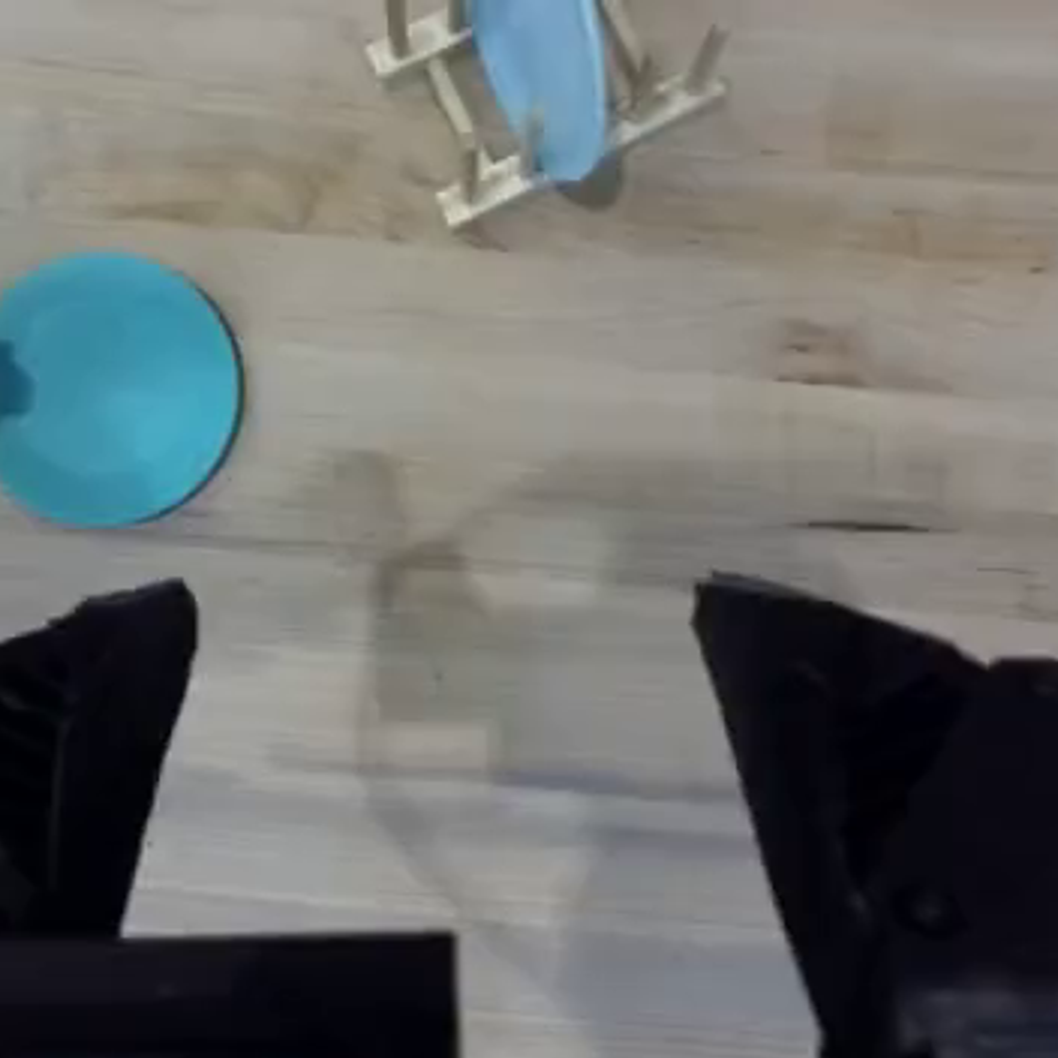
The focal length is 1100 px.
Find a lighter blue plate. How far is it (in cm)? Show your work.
Pixel: (106, 374)
Endpoints: (105, 253), (105, 524)
Apparent span = 524 - 253 = 271 px
True span ≈ 11.4 cm
Distance from the camera = focal length × true span / apparent span = 1100 × 11.4 / 271 = 46.3 cm
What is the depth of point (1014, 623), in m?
0.460
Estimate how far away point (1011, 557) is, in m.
0.460
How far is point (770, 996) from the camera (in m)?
0.459
